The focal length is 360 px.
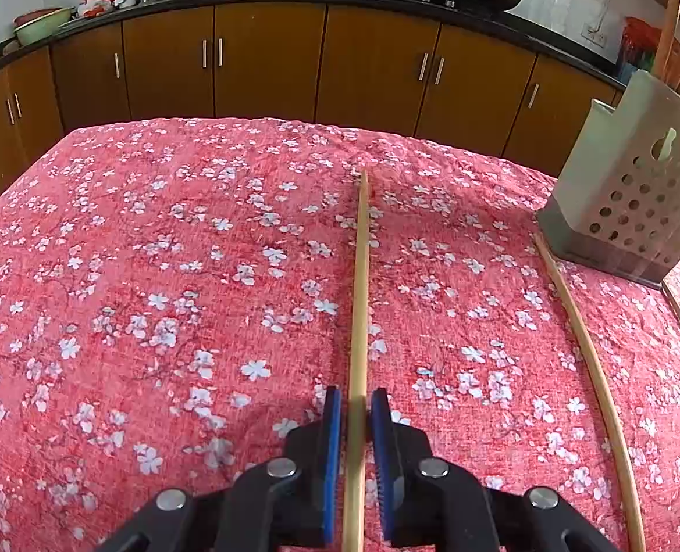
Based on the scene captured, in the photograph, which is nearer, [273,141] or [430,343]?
[430,343]

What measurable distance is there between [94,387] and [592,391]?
0.23m

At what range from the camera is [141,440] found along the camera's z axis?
0.342ft

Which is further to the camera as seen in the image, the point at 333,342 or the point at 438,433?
the point at 333,342

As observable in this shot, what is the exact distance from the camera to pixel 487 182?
264mm

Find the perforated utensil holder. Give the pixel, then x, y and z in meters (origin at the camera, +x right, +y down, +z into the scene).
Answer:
(641, 190), at (0.189, -0.062, 0.163)

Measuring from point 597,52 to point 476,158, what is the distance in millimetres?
1977

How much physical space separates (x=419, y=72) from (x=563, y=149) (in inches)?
27.47

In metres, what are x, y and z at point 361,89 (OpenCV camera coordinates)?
(0.069, -0.663, 1.144)

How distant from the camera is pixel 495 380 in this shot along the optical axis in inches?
5.50

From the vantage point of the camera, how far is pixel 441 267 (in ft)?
0.61

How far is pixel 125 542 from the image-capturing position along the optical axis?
0.149 ft

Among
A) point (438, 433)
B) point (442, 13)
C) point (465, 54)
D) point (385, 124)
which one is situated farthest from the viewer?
point (385, 124)

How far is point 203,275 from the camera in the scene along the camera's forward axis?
0.16m

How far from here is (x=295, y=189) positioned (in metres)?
0.22

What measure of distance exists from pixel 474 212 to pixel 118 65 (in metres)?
1.43

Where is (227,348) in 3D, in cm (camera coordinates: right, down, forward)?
(-4.5, 2.9, 13.7)

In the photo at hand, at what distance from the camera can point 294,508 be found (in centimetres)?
6.4

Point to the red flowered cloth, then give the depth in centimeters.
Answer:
[153, 282], 15.6 centimeters
